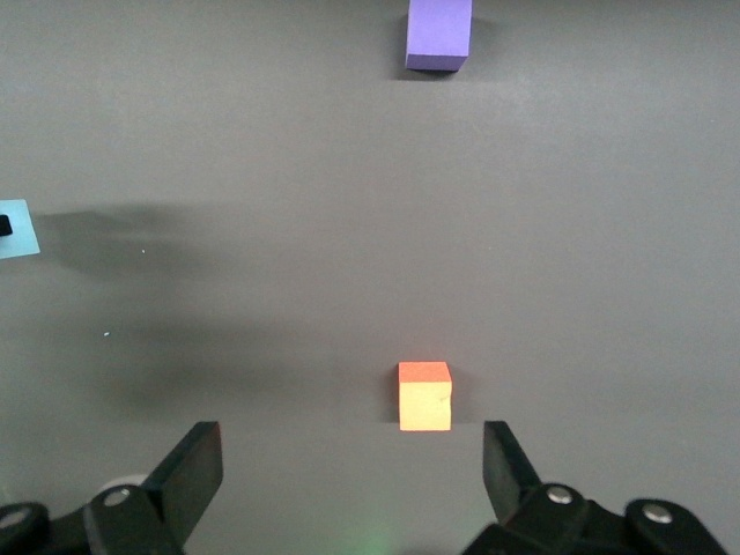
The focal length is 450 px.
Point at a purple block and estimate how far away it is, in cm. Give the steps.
Location: (437, 39)
Edge pixels: (407, 33), (469, 36)
Apparent size = sqrt((469 - 407)**2 + (36 - 33)**2) = 62 px
Actual size ~ 6.3 cm
Depth = focal length * actual size / apparent size = 450 * 6.3 / 62 = 45.7 cm
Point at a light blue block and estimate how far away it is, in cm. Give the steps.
Location: (21, 243)
Edge pixels: (20, 200), (20, 256)
Apparent size = 256 - 200 = 56 px
Actual size ~ 5.4 cm
Depth = focal length * actual size / apparent size = 450 * 5.4 / 56 = 43.4 cm
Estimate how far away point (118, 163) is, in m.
0.541
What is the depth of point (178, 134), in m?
0.532
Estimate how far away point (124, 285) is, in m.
0.572
